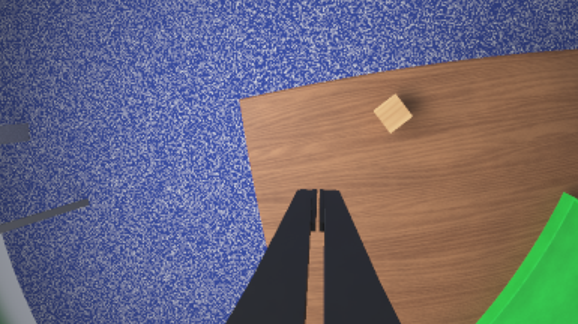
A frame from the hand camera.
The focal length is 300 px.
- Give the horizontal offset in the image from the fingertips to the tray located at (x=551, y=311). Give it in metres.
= right 0.270
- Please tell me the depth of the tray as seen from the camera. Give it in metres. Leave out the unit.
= 0.220
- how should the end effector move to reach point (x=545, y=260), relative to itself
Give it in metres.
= right 0.236 / down 0.143 / forward 0.073
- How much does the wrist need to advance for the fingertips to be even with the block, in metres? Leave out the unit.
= 0.134
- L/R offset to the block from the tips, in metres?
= right 0.058
